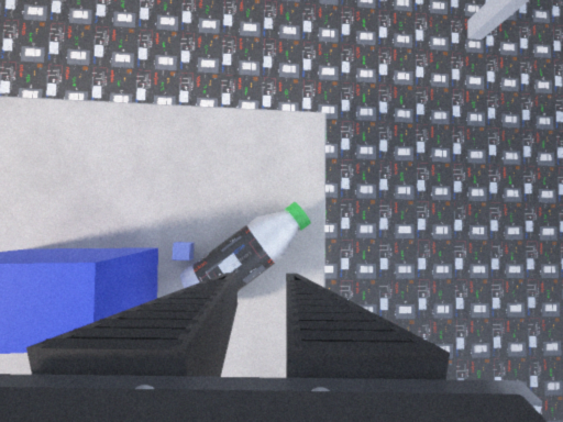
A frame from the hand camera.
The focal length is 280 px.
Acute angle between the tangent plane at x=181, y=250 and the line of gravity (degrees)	89 deg
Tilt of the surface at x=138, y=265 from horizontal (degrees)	90 deg
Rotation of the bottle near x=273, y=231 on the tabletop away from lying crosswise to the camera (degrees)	37 deg
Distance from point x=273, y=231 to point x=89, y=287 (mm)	154 millimetres
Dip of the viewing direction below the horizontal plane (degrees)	84 deg
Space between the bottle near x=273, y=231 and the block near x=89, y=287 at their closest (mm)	33 millimetres
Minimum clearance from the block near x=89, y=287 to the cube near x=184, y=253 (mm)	20 millimetres
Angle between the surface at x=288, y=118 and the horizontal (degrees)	1 deg
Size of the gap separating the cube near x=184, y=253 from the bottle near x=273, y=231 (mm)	6 millimetres
